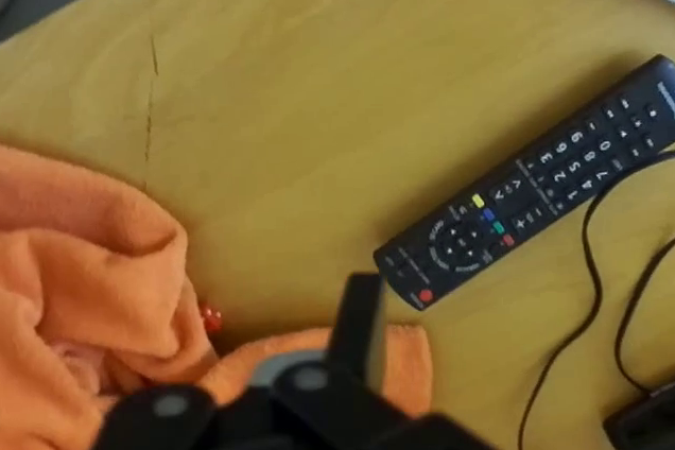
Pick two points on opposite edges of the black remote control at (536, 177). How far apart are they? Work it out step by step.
True size ≈ 4.8 cm
Edge pixels: (519, 153), (563, 216)
Size in the image = √((563 - 519)² + (216 - 153)²) = 77 px
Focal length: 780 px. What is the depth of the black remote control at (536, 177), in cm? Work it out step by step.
Depth = focal length · true size / size in the image = 780 · 4.8 / 77 = 48.6 cm
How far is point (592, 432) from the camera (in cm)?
57.2
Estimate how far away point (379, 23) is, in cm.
44.0
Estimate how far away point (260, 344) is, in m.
0.48
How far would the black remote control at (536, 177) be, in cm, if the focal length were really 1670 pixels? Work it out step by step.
Depth = focal length · true size / size in the image = 1670 · 4.8 / 77 = 104.1 cm
